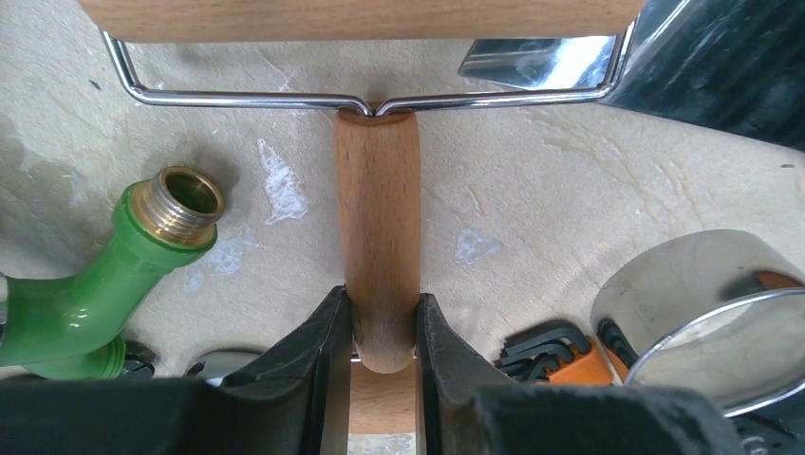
Is the roller handle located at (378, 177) too wide for the fingers, given they open to 0.05 m? (Y/N) -> N
To reach the roller handle in this image, which way should the green nozzle go vertically? -> up
Which direction, right or left, would a robot push the green nozzle to get it to the roller handle? -> right
